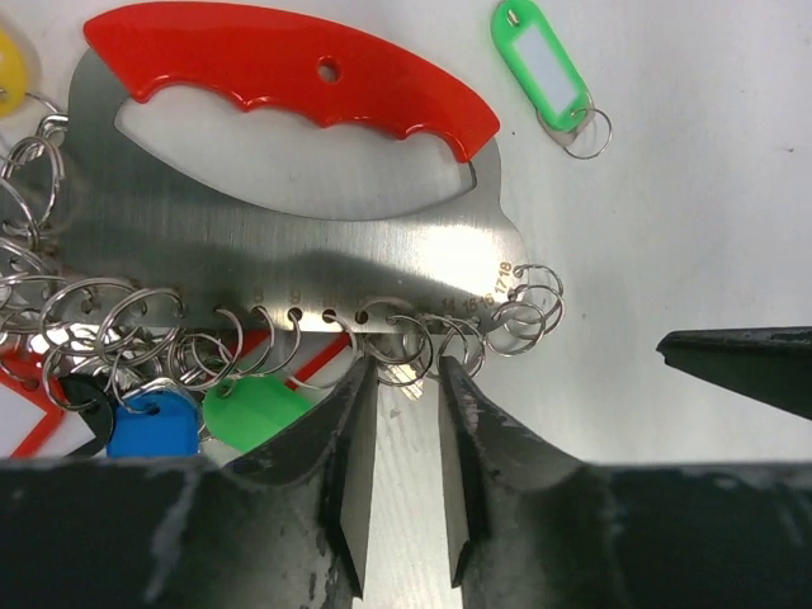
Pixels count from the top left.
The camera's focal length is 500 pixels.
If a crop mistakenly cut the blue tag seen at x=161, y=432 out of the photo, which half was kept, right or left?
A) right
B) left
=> A) right
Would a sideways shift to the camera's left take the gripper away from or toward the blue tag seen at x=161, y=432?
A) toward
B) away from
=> A) toward
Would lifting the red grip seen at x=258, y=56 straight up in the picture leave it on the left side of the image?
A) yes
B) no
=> A) yes
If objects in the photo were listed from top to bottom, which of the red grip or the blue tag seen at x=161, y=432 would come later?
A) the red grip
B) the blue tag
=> B) the blue tag
